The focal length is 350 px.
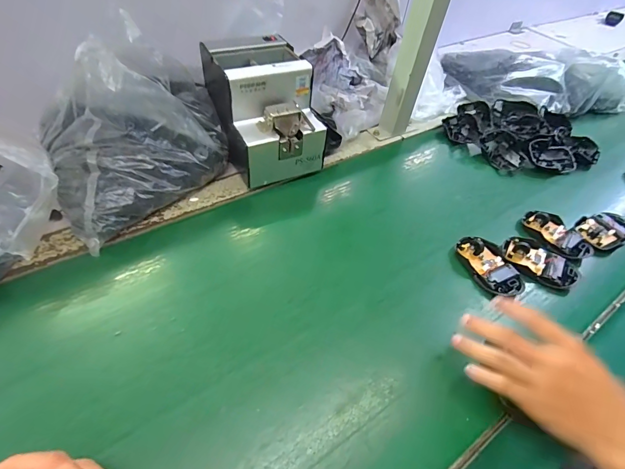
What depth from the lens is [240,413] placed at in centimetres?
32.6

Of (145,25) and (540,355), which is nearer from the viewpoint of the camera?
(540,355)

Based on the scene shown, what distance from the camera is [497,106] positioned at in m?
0.72

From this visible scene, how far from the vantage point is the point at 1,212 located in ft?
1.24

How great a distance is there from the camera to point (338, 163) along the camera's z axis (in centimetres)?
58.5

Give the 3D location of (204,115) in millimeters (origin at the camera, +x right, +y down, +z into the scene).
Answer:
(-161, -179, 521)

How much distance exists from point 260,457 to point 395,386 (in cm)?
14.4

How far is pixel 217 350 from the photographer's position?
362 mm

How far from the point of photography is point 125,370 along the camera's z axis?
34.1 centimetres

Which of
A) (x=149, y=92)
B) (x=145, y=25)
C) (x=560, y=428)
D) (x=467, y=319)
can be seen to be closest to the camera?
(x=560, y=428)

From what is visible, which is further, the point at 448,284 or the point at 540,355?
the point at 448,284

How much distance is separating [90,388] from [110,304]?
0.289 ft

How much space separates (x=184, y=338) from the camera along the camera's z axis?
0.37m

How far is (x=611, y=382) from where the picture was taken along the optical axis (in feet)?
0.94

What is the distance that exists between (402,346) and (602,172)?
56.6 centimetres

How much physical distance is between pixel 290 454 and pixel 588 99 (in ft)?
2.93

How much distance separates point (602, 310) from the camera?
1.440 ft

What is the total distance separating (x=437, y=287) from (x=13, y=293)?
19.09 inches

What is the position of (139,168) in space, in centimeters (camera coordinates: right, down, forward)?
(-21.6, -8.2, 43.3)

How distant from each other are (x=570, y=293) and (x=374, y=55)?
59.5cm

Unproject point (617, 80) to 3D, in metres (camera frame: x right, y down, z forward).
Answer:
(0.647, -0.328, 0.738)

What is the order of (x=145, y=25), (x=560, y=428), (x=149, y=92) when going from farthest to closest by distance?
1. (x=145, y=25)
2. (x=149, y=92)
3. (x=560, y=428)

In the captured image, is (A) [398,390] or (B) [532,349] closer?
(B) [532,349]
